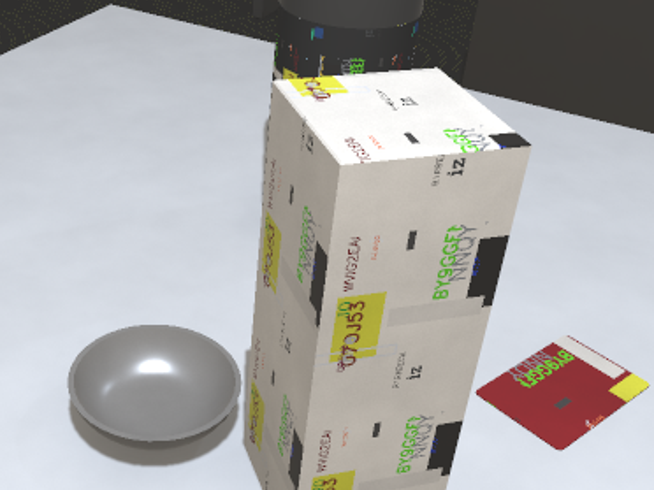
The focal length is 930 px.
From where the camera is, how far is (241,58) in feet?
2.951

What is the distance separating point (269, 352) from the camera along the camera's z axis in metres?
0.410

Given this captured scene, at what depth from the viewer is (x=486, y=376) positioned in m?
0.540

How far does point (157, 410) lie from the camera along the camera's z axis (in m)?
0.478

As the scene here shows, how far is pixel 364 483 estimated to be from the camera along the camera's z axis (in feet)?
1.339

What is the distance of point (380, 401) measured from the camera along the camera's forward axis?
0.383m

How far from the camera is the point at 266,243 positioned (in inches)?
15.62

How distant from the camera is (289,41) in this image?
56.7cm

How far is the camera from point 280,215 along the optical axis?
375 millimetres
